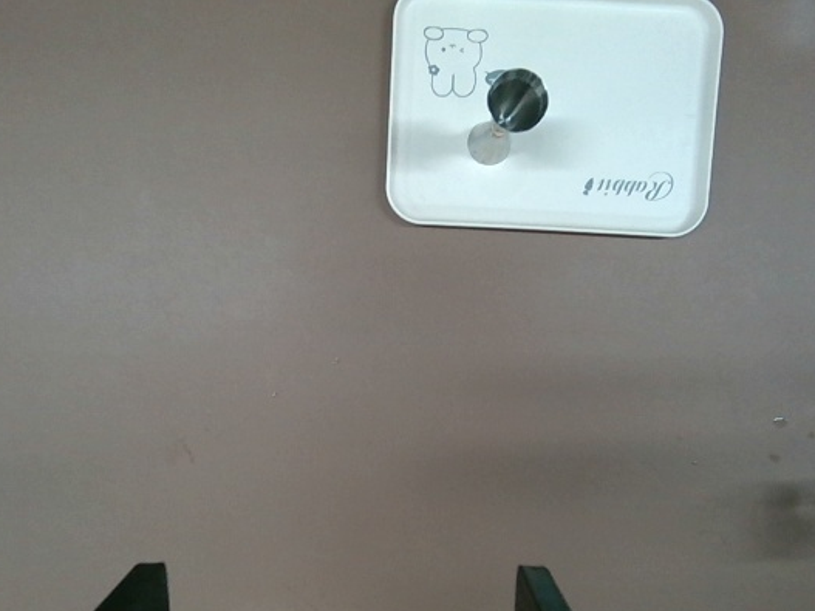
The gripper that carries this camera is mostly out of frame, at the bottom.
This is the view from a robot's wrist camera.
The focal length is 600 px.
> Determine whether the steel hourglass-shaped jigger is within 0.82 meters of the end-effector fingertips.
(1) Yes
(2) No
1
